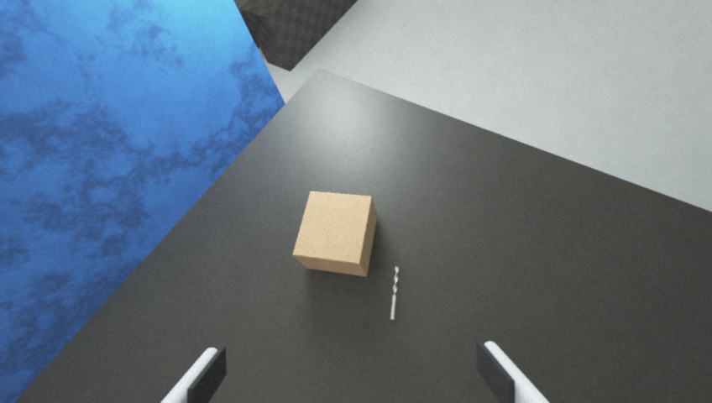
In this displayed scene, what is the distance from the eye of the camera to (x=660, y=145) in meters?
1.066

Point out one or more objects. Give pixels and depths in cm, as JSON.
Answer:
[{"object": "box", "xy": [337, 232], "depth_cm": 37.4}]

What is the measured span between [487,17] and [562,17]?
304 millimetres

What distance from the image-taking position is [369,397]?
1.119ft

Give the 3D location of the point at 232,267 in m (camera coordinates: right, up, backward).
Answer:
(-0.166, -0.088, -0.438)

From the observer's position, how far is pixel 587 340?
33.1cm

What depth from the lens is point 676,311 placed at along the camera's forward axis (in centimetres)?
32.9

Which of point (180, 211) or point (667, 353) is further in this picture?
point (180, 211)

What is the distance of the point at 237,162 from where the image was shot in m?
0.521

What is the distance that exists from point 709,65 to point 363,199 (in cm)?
156.2

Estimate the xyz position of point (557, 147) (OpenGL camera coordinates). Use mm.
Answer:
(697, 187, -1127)

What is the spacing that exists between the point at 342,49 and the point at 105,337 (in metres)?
1.473

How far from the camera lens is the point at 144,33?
1.658ft

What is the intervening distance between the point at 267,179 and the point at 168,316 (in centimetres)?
22.4

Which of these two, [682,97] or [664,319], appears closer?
[664,319]

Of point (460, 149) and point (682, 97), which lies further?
point (682, 97)

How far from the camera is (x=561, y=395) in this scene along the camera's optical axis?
1.031 ft

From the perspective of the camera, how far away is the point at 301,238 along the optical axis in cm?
37.8
